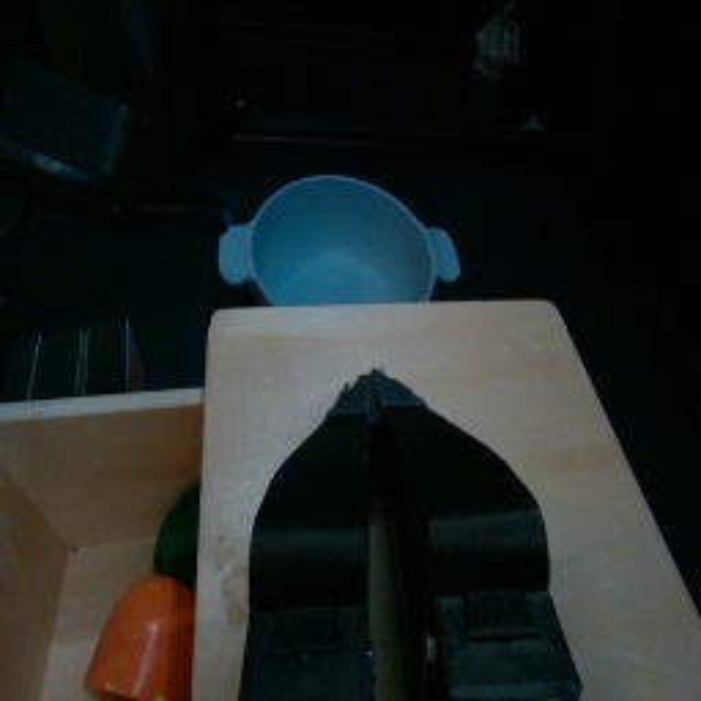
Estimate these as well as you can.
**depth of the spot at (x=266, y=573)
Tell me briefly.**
Close to 7.2 cm.

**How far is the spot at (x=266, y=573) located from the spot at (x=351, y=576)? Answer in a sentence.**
I'd say 1.4 cm.

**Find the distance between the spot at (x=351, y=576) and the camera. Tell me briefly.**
Roughly 7.1 cm from the viewpoint.

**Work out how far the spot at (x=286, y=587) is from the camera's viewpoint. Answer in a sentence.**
It's roughly 7.2 cm from the lens.

